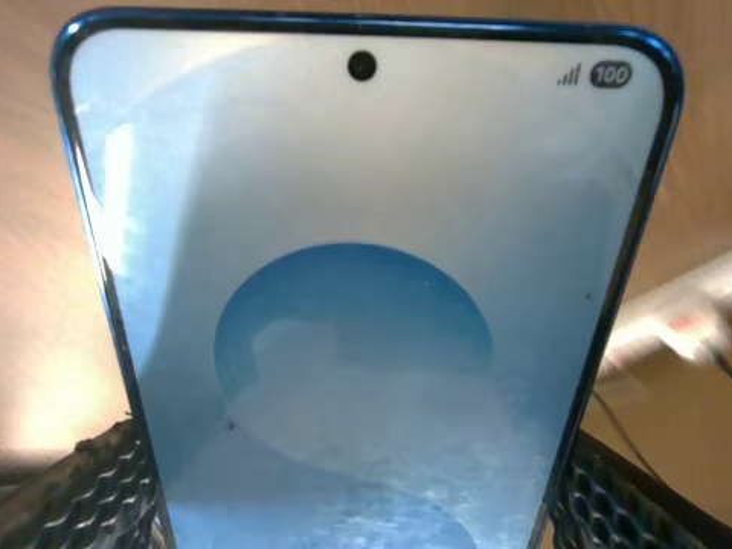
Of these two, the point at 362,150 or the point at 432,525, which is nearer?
the point at 362,150

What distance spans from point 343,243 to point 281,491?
5.2 centimetres

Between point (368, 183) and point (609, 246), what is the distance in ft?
0.110

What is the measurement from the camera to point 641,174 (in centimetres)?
6.2

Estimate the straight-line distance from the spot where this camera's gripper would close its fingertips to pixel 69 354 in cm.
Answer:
23.5

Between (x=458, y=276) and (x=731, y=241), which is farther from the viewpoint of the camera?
(x=731, y=241)

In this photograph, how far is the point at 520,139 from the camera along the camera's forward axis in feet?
0.199

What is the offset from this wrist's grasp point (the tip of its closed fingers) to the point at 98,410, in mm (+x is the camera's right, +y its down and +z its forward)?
(-180, 59, 237)

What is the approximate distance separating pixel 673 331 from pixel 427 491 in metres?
0.484

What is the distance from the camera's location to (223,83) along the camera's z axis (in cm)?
5.8

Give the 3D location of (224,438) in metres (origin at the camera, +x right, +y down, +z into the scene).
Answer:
(-0.024, 0.028, 0.085)

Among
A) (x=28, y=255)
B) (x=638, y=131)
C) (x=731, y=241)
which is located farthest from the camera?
(x=731, y=241)

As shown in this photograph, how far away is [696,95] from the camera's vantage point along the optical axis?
0.247 meters

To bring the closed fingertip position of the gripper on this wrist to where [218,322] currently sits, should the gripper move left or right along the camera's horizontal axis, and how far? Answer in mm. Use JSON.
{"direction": "left", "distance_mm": 20}

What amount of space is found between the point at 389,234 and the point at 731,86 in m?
0.273

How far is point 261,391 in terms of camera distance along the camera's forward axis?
80mm

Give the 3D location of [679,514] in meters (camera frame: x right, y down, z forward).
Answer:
(0.039, 0.030, 0.062)

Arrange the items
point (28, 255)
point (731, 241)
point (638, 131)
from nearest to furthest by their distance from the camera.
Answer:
point (638, 131), point (28, 255), point (731, 241)

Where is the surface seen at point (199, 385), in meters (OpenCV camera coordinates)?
(-0.027, 0.018, 0.080)

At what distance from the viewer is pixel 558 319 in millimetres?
73

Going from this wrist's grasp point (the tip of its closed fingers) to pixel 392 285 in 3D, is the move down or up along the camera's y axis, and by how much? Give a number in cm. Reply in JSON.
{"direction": "up", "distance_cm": 3.2}

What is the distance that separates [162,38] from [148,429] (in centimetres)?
6.3

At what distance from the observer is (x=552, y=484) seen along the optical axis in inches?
3.47

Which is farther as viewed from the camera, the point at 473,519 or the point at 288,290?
the point at 473,519

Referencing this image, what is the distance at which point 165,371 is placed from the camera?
0.079m

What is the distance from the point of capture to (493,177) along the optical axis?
0.063 metres
